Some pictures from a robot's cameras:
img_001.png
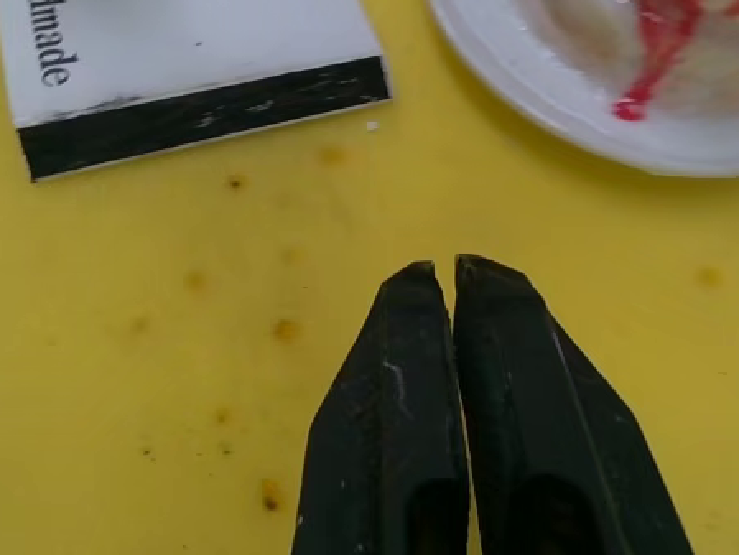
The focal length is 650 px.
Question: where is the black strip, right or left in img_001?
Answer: Left

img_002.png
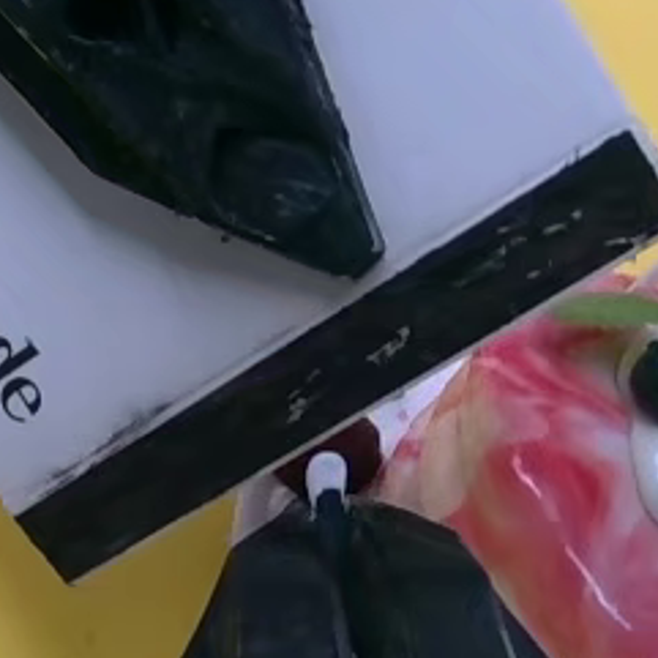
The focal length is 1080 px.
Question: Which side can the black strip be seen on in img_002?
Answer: Right

